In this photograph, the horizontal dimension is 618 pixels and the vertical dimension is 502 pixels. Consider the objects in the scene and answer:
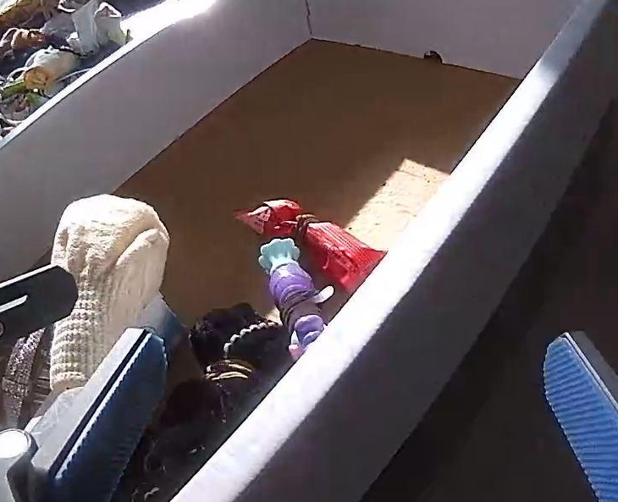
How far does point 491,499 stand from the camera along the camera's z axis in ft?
0.654

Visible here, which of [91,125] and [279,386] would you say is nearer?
[279,386]

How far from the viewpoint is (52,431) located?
0.260ft

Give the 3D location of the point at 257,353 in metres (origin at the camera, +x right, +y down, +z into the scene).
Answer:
(-0.024, 0.048, 0.238)

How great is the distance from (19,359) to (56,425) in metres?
0.195

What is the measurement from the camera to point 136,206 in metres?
0.251

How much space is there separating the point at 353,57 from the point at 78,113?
0.248 m

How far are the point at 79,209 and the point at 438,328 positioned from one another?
0.602 ft

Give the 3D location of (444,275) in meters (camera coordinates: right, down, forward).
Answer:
(0.047, 0.009, 0.176)

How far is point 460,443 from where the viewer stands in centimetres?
22.0

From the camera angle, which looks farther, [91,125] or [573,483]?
[91,125]

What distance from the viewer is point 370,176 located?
34.4cm

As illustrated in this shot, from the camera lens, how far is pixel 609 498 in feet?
0.237

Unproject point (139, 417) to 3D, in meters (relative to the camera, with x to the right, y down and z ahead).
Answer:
(-0.034, 0.034, 0.098)

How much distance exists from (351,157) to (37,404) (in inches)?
10.18

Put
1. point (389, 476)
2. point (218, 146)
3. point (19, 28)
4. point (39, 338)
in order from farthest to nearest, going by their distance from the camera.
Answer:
point (19, 28) → point (218, 146) → point (39, 338) → point (389, 476)

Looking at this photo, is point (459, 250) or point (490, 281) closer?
point (459, 250)

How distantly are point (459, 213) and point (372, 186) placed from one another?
0.544 ft

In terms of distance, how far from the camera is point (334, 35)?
47.7cm

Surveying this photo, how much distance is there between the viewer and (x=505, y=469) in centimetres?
20.5

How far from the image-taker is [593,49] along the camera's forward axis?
24.2cm

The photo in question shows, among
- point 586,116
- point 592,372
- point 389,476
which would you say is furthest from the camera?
point 586,116

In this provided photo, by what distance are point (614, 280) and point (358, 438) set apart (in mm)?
170
